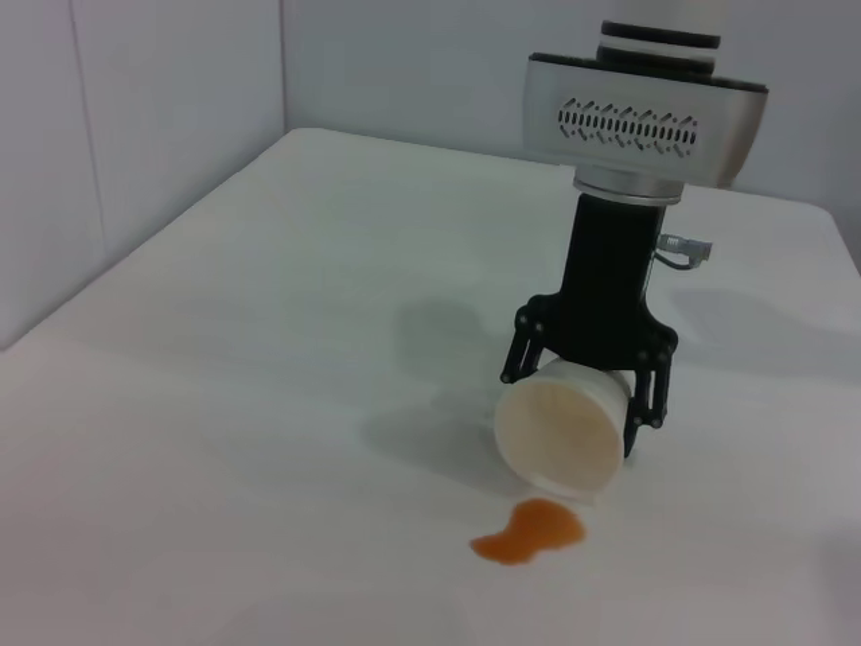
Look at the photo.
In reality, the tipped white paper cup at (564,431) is 7.0 centimeters wide.
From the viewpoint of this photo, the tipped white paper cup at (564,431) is 43.3 centimeters away.
